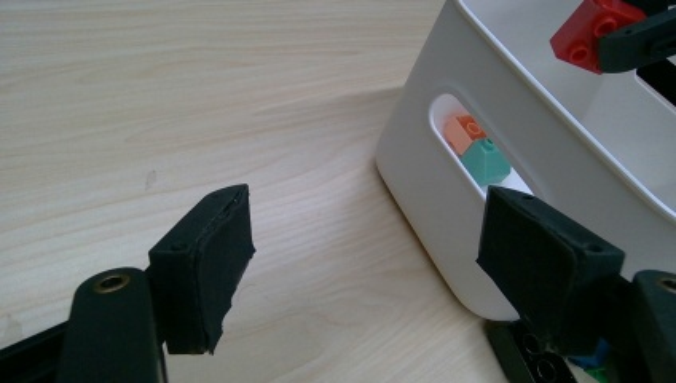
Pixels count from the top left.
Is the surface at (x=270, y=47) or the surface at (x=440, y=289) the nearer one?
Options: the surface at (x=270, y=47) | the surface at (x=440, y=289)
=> the surface at (x=440, y=289)
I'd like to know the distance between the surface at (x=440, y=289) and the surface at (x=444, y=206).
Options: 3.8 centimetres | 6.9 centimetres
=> 6.9 centimetres
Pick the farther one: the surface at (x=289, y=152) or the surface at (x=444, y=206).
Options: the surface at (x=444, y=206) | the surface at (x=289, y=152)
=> the surface at (x=289, y=152)
